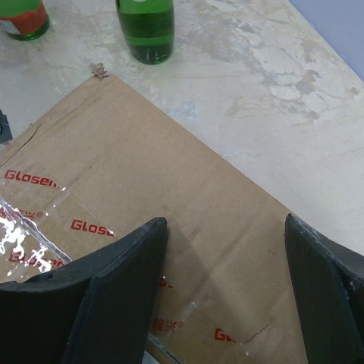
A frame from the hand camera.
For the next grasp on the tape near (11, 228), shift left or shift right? left
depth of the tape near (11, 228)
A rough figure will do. approximately 14 cm
